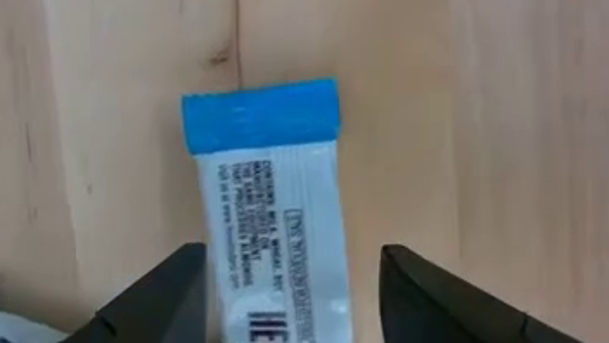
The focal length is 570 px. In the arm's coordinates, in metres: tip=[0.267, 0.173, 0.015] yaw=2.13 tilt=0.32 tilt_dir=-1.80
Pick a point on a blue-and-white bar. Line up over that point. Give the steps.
Blue-and-white bar: at (274, 262)
Spot straight below the gripper: (314, 260)
Error right in the image ≈ -0.009 m
Error up in the image ≈ -0.001 m
Image right, in the arm's axes = (cos(yaw), sin(yaw)) = (cos(2.13), sin(2.13)) = (-0.531, 0.848)
Image up, in the arm's axes = (-sin(yaw), cos(yaw)) = (-0.848, -0.531)
Move = error right · image right + error up · image up = -0.009 · (-0.531, 0.848) + (-0.001) · (-0.848, -0.531) = (0.006, -0.007) m
Target = tip + move = (0.267, 0.173) + (0.006, -0.007) = (0.273, 0.166) m
Distance to move = √(0.006² + (-0.007)²) = 0.009 m
Already lined up (within 0.02 m)? 0.009 < 0.02, so yes
